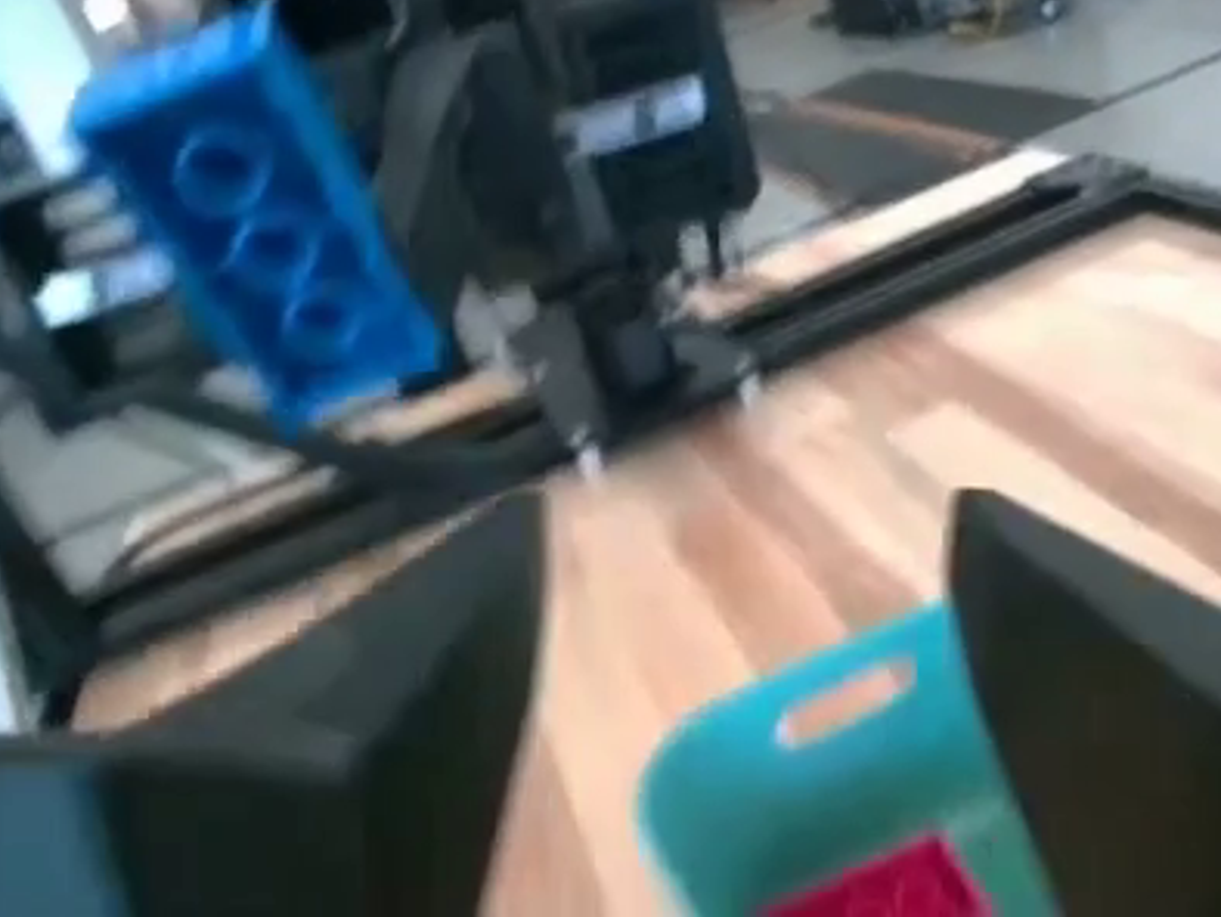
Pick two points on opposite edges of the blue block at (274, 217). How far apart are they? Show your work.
Physical size ≈ 3.2 cm
Edge pixels: (178, 266), (360, 175)
Apparent size = √((360 - 178)² + (266 - 175)²) = 203 px
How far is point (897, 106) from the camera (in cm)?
387.1
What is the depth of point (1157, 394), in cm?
50.1
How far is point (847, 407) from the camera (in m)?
0.573
